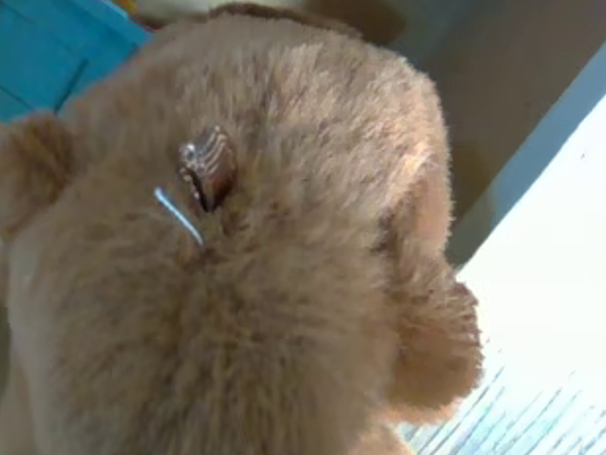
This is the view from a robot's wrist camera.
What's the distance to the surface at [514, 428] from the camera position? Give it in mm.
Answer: 272 mm
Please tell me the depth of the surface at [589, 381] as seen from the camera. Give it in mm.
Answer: 267 mm
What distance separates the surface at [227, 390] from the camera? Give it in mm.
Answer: 68 mm
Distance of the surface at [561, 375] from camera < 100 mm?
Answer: No
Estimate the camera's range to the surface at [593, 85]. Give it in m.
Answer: 0.141 m
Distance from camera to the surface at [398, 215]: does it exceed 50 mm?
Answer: Yes
